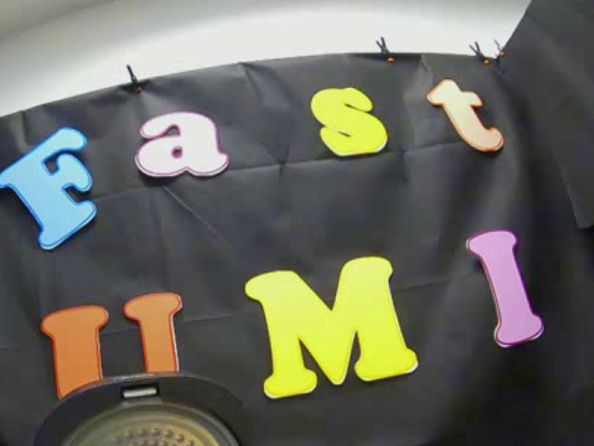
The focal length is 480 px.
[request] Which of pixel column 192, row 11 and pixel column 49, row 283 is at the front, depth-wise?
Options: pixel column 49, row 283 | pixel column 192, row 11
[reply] pixel column 49, row 283
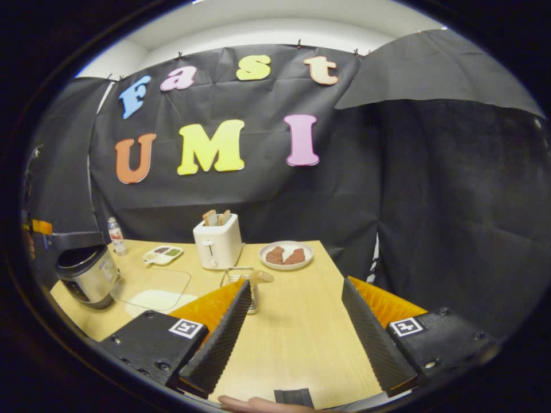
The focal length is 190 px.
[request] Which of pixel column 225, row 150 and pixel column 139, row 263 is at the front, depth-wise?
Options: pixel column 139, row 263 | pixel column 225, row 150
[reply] pixel column 139, row 263
